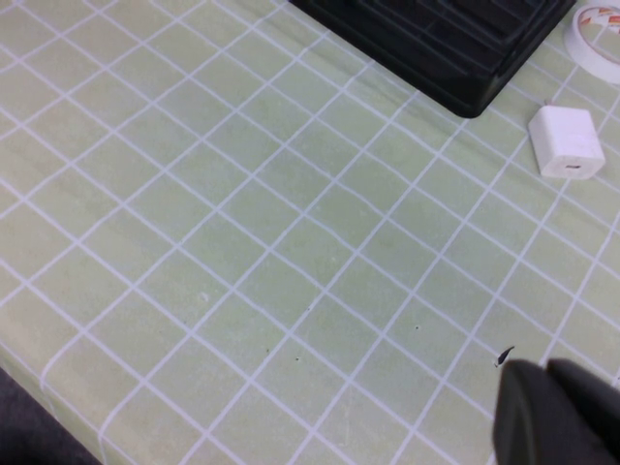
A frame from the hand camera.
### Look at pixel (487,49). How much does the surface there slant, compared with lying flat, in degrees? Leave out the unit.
9

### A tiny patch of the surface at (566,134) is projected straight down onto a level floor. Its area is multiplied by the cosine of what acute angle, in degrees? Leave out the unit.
1

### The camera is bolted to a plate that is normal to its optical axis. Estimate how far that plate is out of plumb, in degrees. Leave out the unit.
58

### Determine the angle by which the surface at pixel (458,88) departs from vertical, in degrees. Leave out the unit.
14

